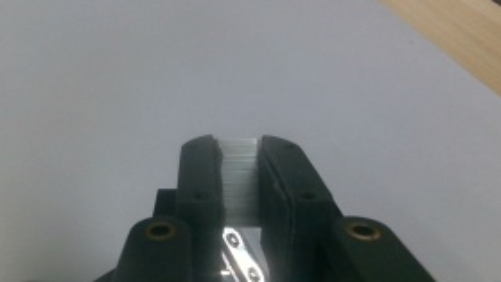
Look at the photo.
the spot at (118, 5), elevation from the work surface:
0 inches
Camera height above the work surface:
7 inches
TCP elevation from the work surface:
3 inches
